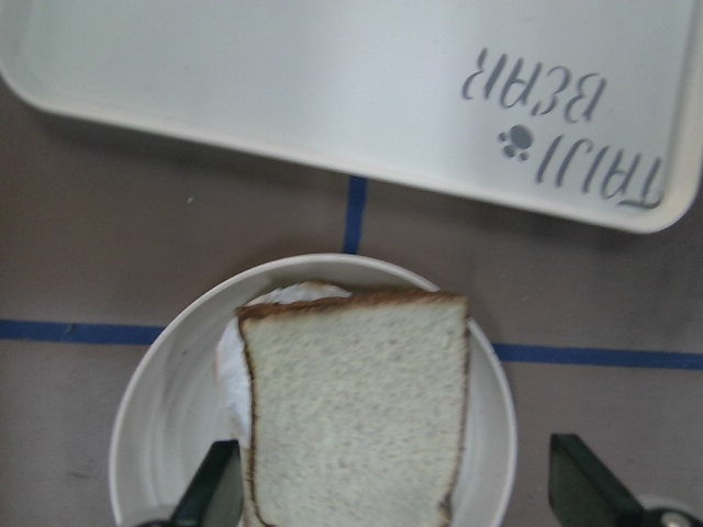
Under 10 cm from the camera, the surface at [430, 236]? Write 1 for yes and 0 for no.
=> 0
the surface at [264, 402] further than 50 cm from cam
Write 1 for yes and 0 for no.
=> 0
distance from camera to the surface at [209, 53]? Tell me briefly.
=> The depth is 25.9 cm.
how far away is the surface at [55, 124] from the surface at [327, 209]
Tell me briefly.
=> About 14.1 cm, straight-line.
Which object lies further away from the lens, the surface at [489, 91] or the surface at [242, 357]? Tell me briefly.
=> The surface at [489, 91] is the more distant one.
